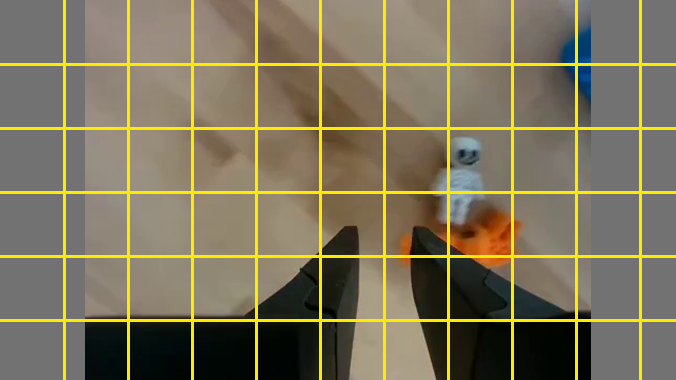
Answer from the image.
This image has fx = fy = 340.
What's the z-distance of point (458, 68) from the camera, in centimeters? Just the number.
13.6
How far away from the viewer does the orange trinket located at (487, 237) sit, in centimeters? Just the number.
13.2
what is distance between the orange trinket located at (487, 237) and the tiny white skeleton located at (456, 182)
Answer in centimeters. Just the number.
2.5
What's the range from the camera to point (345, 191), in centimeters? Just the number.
14.5
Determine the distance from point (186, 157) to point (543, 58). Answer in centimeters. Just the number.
15.2
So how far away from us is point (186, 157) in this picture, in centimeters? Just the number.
14.3
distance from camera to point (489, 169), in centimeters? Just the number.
14.3
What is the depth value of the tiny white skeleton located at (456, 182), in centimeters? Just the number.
13.3
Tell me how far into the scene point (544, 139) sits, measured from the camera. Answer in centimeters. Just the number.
14.1
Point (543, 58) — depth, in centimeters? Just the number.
13.5
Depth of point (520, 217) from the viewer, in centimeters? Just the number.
14.6
